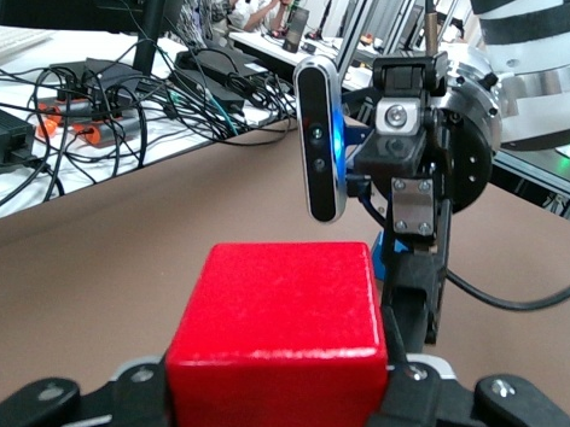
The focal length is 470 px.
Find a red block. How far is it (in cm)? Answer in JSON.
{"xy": [277, 354], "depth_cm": 10.3}
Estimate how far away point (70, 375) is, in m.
0.364
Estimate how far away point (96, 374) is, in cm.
37.3
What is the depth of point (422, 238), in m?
0.341
